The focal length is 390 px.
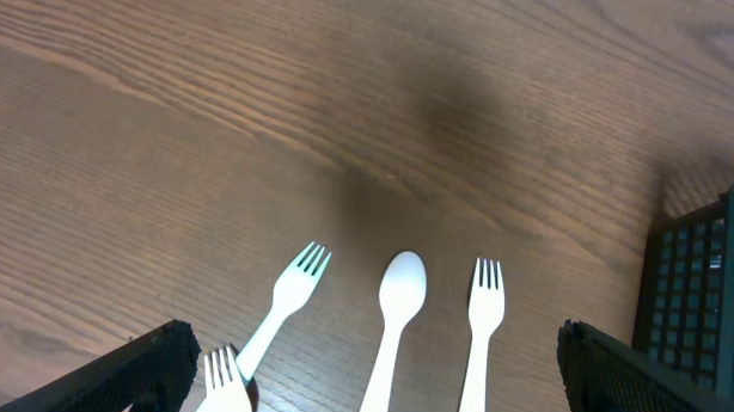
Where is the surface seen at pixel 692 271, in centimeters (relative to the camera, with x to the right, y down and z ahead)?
(21.3, 4.3, 24.7)

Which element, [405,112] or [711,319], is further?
[405,112]

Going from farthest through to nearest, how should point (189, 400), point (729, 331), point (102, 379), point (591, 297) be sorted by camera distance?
point (591, 297), point (189, 400), point (729, 331), point (102, 379)

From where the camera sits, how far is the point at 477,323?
11.15 inches

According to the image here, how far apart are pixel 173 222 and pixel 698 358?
14.19 inches

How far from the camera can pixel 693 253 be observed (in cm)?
25.1

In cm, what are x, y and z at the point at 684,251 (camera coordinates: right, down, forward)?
(21.8, 3.1, 26.0)

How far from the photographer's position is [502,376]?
280 millimetres

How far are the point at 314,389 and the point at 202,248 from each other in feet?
0.43

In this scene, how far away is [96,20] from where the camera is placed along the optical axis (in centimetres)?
34.0

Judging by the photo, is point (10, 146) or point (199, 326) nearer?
point (199, 326)

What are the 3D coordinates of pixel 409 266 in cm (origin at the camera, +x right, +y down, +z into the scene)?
(3.2, 4.5, 28.9)

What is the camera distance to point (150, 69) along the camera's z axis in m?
0.33

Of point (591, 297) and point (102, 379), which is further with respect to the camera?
point (591, 297)

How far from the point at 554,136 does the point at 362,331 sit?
0.23 meters

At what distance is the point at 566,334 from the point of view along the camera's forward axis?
9.2 cm

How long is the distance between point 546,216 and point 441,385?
0.508ft

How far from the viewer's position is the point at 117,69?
12.93 inches

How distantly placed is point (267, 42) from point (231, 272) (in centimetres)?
20.0

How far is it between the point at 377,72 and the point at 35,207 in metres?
0.29

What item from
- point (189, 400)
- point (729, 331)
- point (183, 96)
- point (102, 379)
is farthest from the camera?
point (183, 96)

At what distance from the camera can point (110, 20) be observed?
0.34m

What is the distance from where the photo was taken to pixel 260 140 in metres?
0.32
